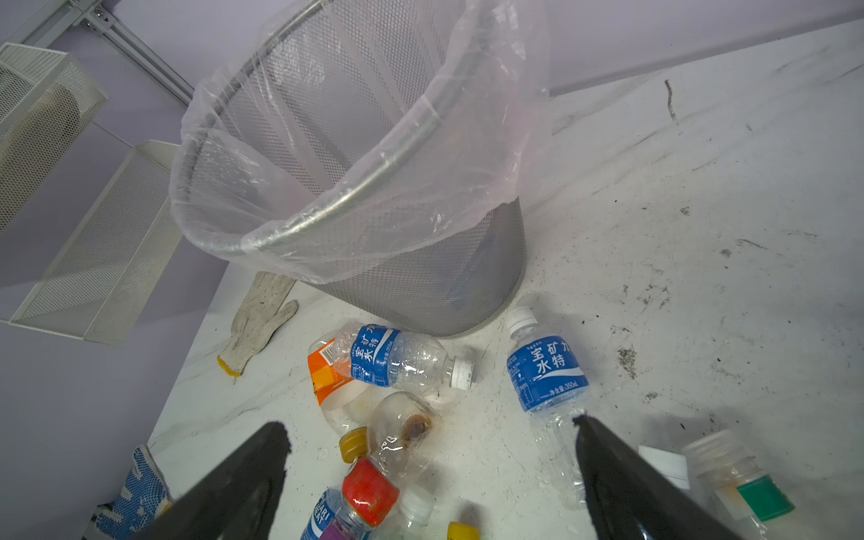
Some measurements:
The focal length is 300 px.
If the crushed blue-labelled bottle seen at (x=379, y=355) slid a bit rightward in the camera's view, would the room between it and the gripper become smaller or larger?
smaller
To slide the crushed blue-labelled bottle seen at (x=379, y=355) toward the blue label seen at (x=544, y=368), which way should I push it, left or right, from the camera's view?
right
